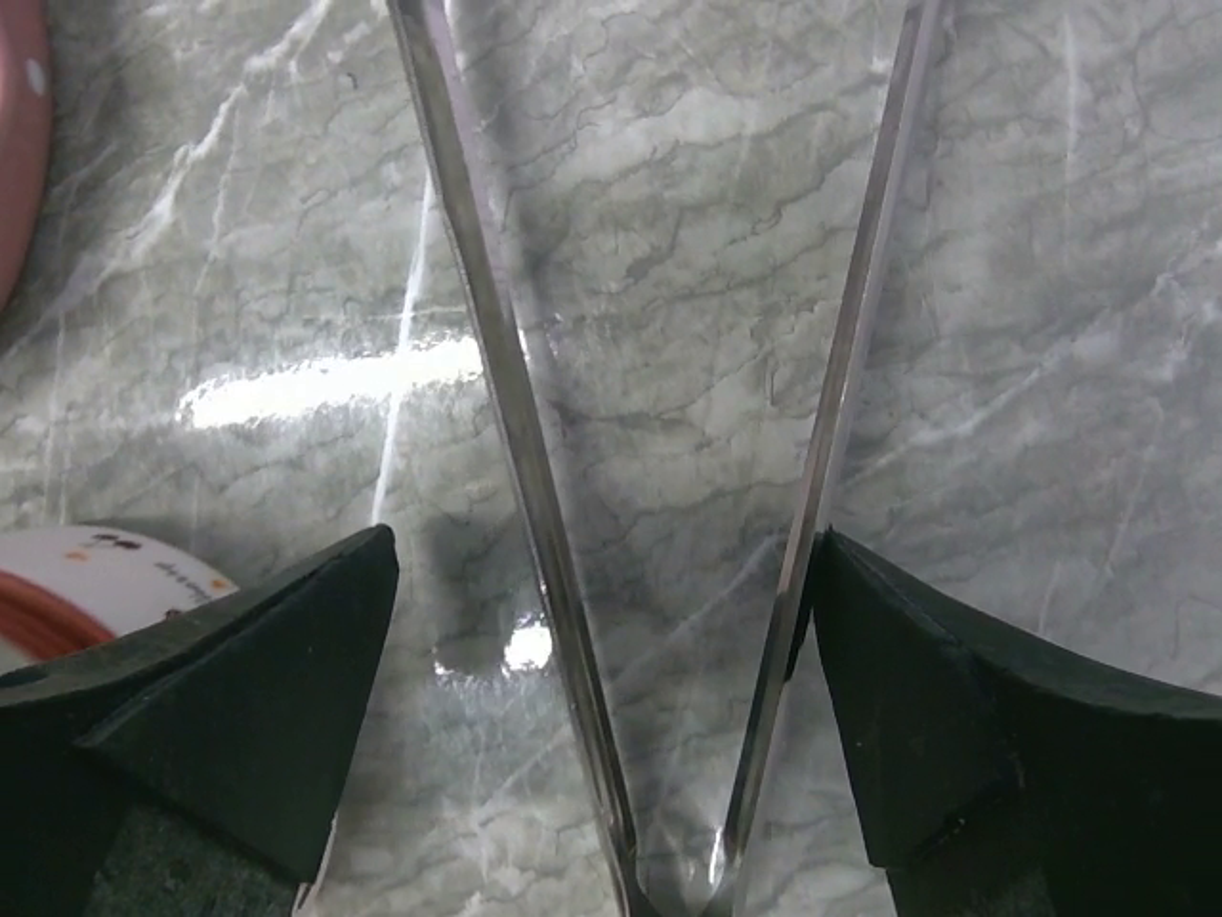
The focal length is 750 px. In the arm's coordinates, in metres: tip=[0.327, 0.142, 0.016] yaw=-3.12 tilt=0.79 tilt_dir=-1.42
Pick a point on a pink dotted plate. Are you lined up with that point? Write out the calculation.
Pink dotted plate: pixel (31, 144)
Going straight down, the gripper lands at: (606, 538)
Error right in the image: about -0.113 m
Error up in the image: about 0.081 m
Image right, in the arm's axes = (cos(yaw), sin(yaw)) = (cos(-3.12), sin(-3.12)) = (-1.000, -0.022)
Image up, in the arm's axes = (-sin(yaw), cos(yaw)) = (0.022, -1.000)
Move = error right * image right + error up * image up = -0.113 * (-1.000, -0.022) + 0.081 * (0.022, -1.000) = (0.115, -0.079) m
New position = tip + move = (0.327, 0.142) + (0.115, -0.079) = (0.442, 0.063) m
Distance to move = sqrt(0.115^2 + (-0.079)^2) = 0.140 m
Lined up (within 0.02 m)? 0.140 >= 0.02, so no
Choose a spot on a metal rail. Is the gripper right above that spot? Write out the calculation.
Metal rail: pixel (443, 106)
Going straight down, the gripper lands at: (606, 538)
Error right in the image: about -0.032 m
Error up in the image: about 0.089 m
Image right, in the arm's axes = (cos(yaw), sin(yaw)) = (cos(-3.12), sin(-3.12)) = (-1.000, -0.022)
Image up, in the arm's axes = (-sin(yaw), cos(yaw)) = (0.022, -1.000)
Move = error right * image right + error up * image up = -0.032 * (-1.000, -0.022) + 0.089 * (0.022, -1.000) = (0.034, -0.088) m
New position = tip + move = (0.327, 0.142) + (0.034, -0.088) = (0.361, 0.054) m
Distance to move = sqrt(0.034^2 + (-0.088)^2) = 0.094 m
Lined up (within 0.02 m)? 0.094 >= 0.02, so no
